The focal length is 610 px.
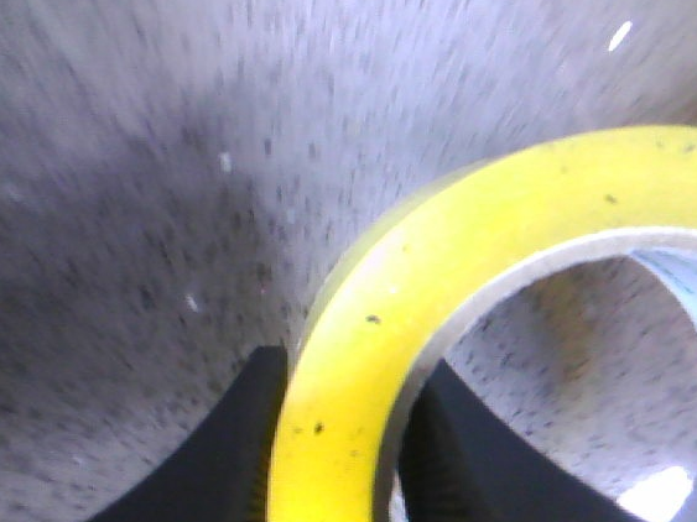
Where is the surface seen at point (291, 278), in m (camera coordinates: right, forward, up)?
(-0.016, 0.174, -0.005)

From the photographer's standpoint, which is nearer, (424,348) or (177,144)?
(424,348)

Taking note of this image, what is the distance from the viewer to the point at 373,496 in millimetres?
85

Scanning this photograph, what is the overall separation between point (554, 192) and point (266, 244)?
107mm

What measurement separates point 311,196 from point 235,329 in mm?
44

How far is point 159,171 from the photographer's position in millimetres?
172

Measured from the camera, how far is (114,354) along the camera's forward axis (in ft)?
0.56

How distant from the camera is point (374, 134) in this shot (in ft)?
0.58

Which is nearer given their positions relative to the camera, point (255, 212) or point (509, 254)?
point (509, 254)

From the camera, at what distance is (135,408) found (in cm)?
17.0

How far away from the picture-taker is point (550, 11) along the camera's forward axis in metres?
0.18

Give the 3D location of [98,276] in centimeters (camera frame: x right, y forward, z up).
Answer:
(-6.9, 17.0, -0.4)

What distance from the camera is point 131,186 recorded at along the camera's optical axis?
17.1 centimetres

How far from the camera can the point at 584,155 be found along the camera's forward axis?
0.262ft

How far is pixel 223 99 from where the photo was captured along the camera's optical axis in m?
0.17

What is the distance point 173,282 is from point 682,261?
0.413ft

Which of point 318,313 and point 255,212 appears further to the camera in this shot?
point 255,212

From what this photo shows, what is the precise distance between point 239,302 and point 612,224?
0.12 metres

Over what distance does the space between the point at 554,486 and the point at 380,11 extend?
0.481 feet

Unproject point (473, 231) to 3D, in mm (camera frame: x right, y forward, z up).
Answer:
(17, 81, 4)

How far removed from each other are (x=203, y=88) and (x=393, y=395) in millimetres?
122
